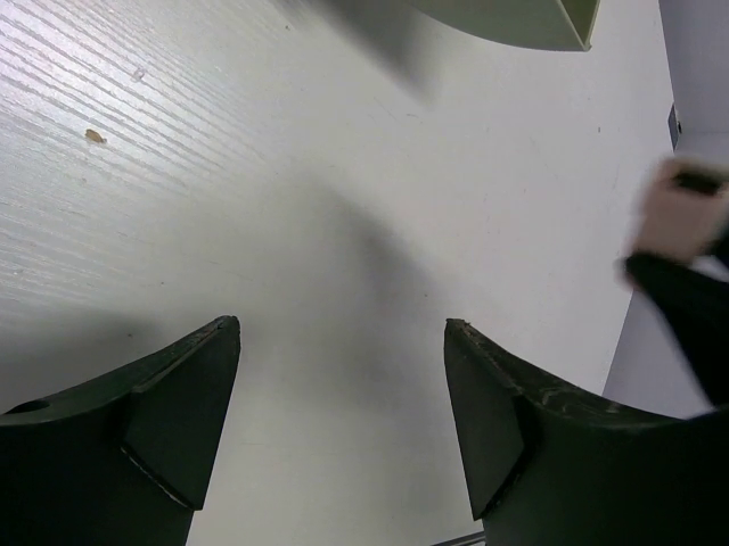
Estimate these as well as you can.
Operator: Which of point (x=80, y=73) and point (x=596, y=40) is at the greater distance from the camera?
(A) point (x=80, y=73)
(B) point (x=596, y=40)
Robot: B
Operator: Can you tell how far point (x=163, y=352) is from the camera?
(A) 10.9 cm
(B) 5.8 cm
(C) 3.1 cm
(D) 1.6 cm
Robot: A
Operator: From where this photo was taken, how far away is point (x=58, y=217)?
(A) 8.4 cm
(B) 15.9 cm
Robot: B
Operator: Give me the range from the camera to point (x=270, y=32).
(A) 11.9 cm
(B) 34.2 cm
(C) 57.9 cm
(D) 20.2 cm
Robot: D
